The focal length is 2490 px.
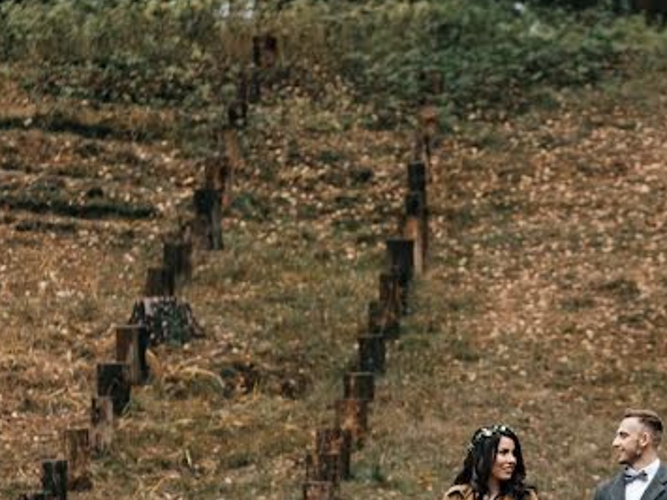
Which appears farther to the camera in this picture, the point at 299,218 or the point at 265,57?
the point at 265,57

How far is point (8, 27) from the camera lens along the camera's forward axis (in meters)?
34.0

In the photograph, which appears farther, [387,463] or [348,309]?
[348,309]

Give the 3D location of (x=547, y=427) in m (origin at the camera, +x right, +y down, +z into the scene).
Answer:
(1.89, 1.57, 21.92)

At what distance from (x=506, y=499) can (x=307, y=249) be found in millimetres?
15603

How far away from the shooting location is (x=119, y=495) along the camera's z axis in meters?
21.2

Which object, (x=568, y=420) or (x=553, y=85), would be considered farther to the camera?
(x=553, y=85)

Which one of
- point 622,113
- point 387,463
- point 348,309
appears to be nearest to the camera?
point 387,463

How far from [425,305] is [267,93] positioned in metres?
8.15

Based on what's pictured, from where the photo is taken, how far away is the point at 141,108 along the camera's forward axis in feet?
105

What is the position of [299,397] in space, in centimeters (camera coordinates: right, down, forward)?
(-32, 139, 2357)

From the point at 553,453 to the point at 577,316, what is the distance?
12.7 ft

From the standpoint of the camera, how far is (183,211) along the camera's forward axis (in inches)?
1122

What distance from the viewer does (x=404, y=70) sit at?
33.4 m

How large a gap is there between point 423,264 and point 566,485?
6479mm

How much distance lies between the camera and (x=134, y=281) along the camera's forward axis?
26392 millimetres

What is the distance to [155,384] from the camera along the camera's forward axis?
23.7 m

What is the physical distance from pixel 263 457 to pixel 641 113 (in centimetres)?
1136

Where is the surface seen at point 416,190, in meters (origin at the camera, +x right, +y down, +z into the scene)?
(0.89, -0.64, 26.97)

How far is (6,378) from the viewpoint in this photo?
23.8m

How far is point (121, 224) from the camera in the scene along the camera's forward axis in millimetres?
28089

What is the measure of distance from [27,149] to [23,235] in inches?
114

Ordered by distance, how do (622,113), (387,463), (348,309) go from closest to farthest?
(387,463) < (348,309) < (622,113)
